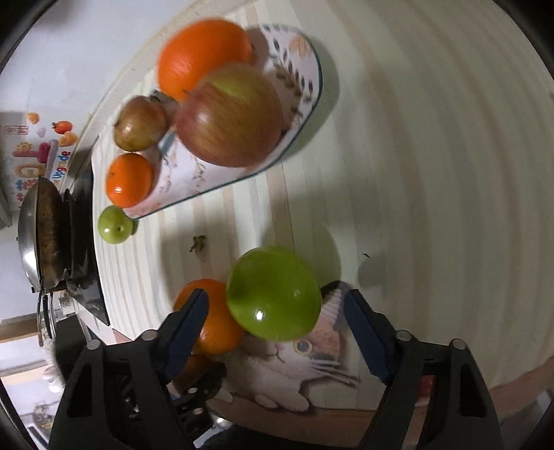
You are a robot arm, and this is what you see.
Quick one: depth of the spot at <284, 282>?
About 10.8 centimeters.
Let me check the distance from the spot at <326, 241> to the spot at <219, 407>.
About 26.2 centimeters.
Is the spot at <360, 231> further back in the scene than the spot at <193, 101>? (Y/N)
Y.
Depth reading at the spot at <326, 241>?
About 14.3 centimeters.
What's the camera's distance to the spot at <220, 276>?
About 18.6 centimeters.
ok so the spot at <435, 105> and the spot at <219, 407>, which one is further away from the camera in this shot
The spot at <219, 407>.
